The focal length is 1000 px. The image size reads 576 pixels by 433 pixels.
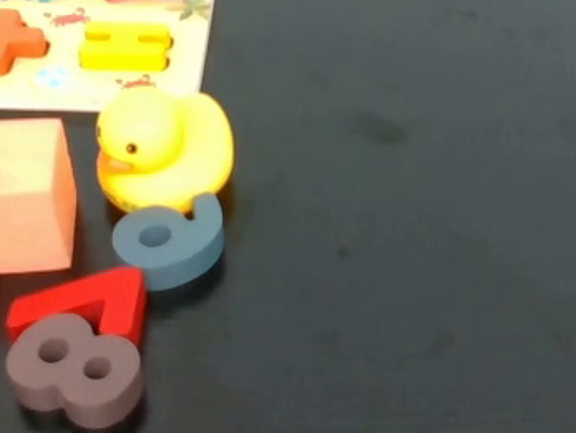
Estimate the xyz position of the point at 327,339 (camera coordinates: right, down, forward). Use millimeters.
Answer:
(12, 38, 313)

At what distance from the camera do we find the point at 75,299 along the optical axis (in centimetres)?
31.2

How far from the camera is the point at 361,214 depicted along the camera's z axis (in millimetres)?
348

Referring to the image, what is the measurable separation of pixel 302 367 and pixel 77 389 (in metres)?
0.067

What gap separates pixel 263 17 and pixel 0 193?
0.159 meters

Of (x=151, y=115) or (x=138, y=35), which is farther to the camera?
(x=138, y=35)

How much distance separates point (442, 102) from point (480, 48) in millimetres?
37

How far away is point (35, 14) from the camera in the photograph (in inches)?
16.61

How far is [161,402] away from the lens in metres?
0.298

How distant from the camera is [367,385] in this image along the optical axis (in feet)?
0.990

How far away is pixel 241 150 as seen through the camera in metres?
0.372

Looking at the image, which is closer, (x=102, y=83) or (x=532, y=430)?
(x=532, y=430)

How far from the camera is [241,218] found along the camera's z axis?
34.8cm

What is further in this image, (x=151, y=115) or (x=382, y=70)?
(x=382, y=70)

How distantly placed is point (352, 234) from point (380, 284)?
23 mm

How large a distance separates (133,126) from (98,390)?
0.290 feet

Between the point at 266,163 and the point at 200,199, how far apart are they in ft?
0.119

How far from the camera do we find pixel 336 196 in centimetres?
35.4

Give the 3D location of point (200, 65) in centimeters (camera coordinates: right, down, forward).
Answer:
(-3.5, -6.1, 40.1)

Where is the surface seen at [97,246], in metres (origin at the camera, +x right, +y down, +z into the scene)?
(-0.065, 0.010, 0.340)

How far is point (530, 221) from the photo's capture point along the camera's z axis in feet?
1.133
